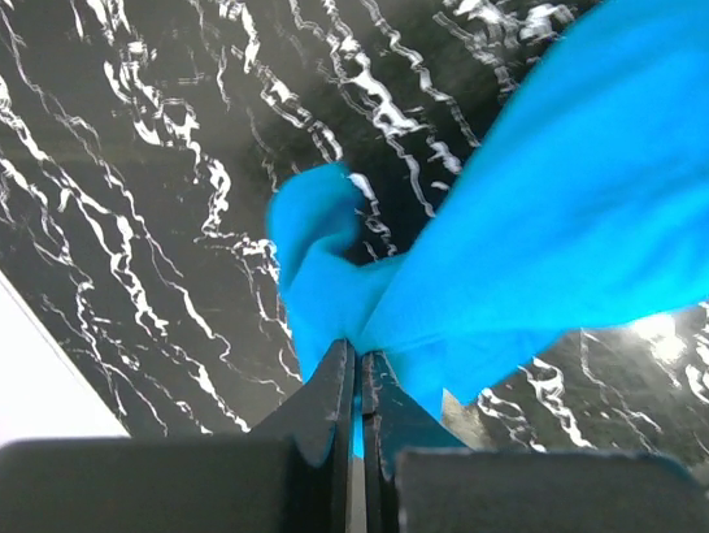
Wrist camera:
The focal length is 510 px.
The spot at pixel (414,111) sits sixteen inches from the camera.
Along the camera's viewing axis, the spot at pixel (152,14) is seventeen inches out.
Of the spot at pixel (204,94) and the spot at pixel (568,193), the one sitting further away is the spot at pixel (204,94).
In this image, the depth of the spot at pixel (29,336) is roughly twenty inches.
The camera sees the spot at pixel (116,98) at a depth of eighteen inches.
